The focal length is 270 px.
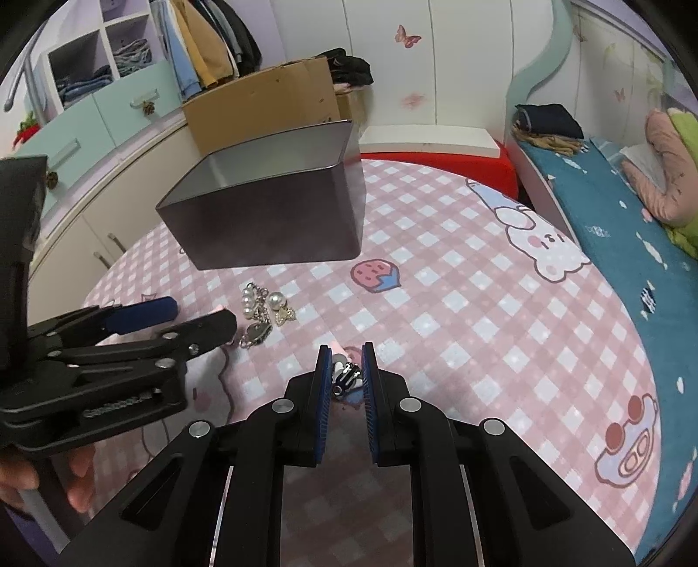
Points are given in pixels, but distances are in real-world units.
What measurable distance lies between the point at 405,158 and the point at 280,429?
3.890ft

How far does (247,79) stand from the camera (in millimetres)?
554

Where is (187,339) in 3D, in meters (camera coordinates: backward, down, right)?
(-0.108, 0.022, -0.072)

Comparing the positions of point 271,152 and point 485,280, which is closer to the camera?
point 485,280

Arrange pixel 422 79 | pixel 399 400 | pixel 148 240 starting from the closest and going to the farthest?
1. pixel 399 400
2. pixel 148 240
3. pixel 422 79

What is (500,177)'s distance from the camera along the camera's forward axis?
97.2 centimetres

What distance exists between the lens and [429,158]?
101.2 centimetres

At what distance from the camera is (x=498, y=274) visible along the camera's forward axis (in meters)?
0.15

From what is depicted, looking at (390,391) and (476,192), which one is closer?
(390,391)

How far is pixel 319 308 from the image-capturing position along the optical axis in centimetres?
16.1

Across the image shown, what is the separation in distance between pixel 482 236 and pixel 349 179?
0.10 meters

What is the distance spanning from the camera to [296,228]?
0.16 m

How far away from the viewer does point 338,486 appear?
0.319 ft

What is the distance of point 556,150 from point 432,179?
114.0 centimetres

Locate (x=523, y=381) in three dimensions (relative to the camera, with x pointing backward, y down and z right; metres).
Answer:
(-0.109, 0.046, 0.091)

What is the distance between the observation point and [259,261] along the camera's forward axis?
0.19 meters

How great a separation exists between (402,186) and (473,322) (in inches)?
5.83

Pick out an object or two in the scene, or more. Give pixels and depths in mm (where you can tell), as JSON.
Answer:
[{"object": "pink checked bench", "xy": [458, 305], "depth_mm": 144}, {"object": "bed", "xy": [632, 209]}, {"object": "dark tin box", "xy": [270, 218], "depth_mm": 159}, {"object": "pink clip earring", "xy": [347, 370], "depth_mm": 126}]
